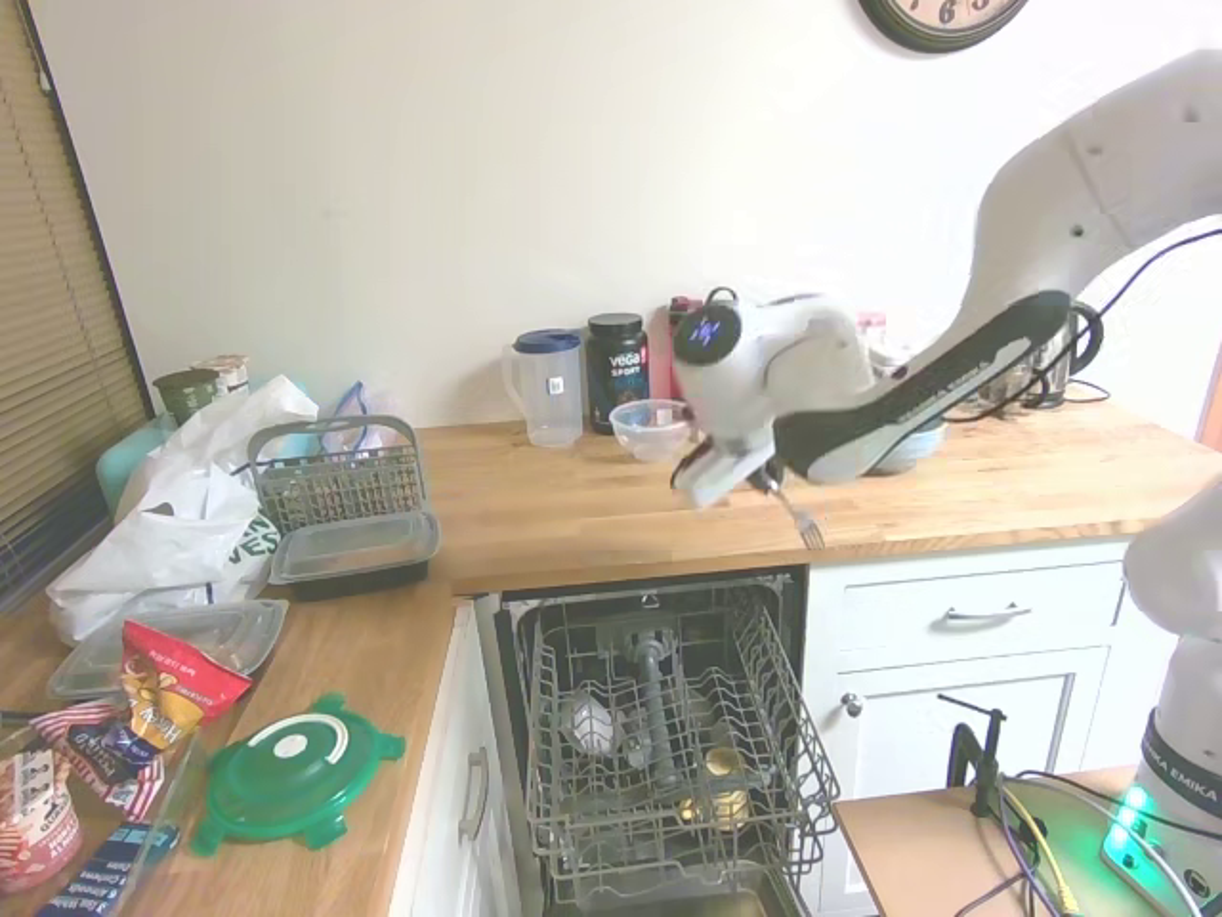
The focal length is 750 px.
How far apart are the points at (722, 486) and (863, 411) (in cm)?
25.9
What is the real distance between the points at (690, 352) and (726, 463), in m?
0.18
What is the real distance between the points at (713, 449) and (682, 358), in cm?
16.7
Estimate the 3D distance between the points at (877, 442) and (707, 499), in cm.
25.8
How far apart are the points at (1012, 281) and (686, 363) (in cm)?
27.0
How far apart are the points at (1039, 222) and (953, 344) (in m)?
0.10
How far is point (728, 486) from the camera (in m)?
0.88
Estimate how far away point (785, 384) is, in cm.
68.9
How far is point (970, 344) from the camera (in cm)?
58.9
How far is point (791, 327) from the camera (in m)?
0.69
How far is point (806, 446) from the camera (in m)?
0.66
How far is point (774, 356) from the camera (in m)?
0.70
